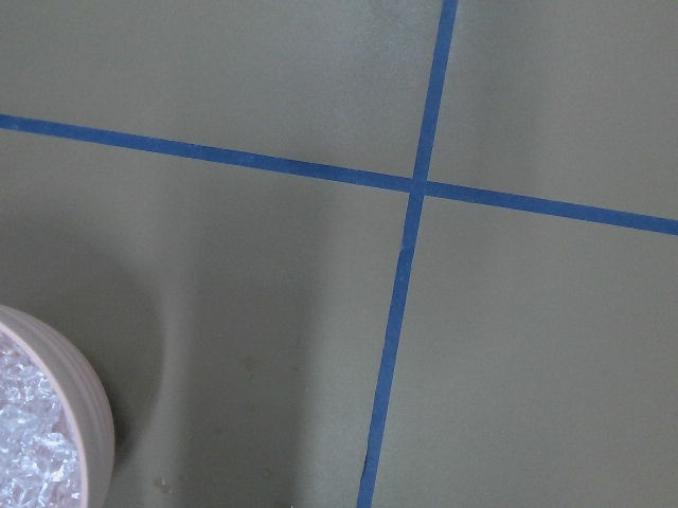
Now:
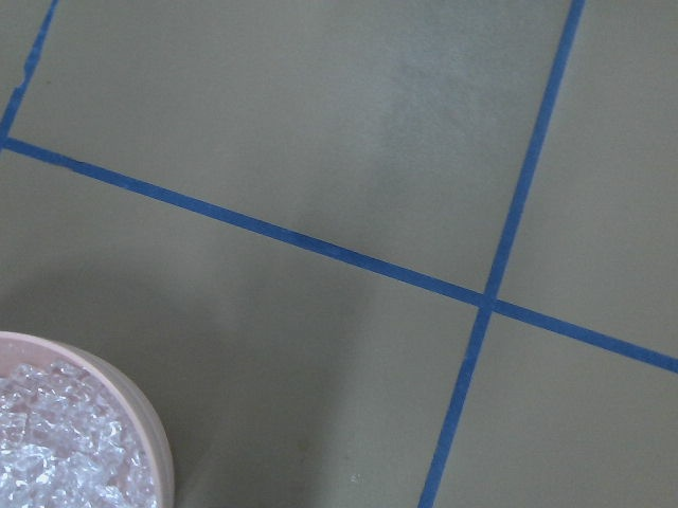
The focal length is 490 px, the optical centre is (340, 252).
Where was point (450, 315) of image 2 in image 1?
[381, 207]
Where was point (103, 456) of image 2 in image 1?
[34, 405]
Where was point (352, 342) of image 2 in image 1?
[282, 251]
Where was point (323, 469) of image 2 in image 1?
[273, 383]
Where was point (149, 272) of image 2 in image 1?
[57, 213]
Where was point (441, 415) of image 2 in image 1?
[385, 310]
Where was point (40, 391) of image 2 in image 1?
out of view
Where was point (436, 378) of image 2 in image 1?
[375, 274]
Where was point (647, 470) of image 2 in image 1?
[605, 332]
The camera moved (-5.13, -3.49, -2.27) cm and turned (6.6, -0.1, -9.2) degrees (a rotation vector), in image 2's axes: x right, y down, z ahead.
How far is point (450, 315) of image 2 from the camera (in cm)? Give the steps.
In image 1: (381, 207)
Lens distortion: small
Corrected for the turn = (381, 207) rotated by (-6.6, 0.1, 9.2) degrees = (384, 271)
Shift in x = 384 - 450 = -66 px
Pixels from centre = 384 - 340 = 44 px
Depth = (focal length · move right - pixels from centre · move ahead) / shift = (490 · (-5.13) - 44 · (-2.27)) / (-66) = (-2513.7 - (-99.88)) / (-66) = -2413.82 / (-66) = 36.6 cm
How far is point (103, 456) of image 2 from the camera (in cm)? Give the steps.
In image 1: (34, 405)
Lens distortion: small
Corrected for the turn = (34, 405) rotated by (-6.6, 0.1, 9.2) degrees = (-2, 415)
Shift in x = -2 - 103 = -105 px
Pixels from centre = -2 - 340 = -342 px
Depth = (focal length · move right - pixels from centre · move ahead) / shift = (490 · (-5.13) - (-342) · (-2.27)) / (-105) = (-2513.7 - 776.34) / (-105) = -3290.04 / (-105) = 31.3 cm
